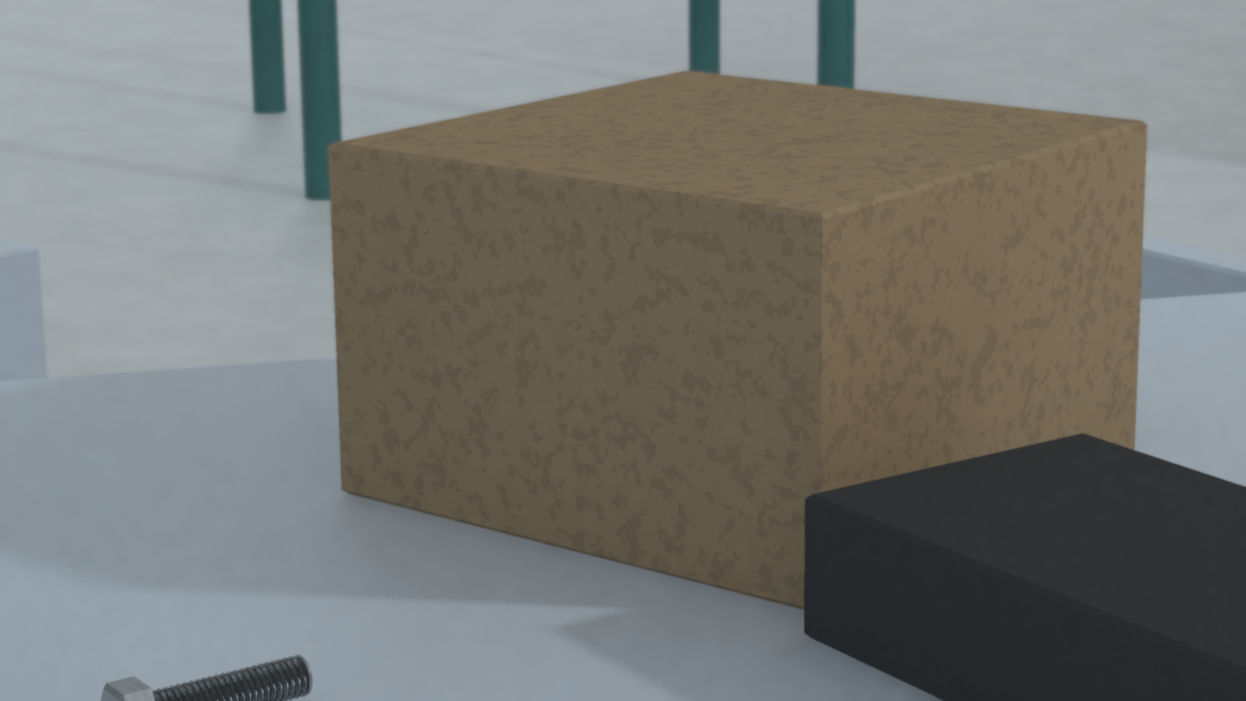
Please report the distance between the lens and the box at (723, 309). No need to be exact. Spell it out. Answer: Four hundred eight millimetres.
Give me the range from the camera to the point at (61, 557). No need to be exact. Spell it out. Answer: Four hundred thirty-nine millimetres.
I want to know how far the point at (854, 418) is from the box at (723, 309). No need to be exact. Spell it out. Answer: Twenty-six millimetres.
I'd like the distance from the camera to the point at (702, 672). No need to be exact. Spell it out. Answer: Three hundred eighty-six millimetres.
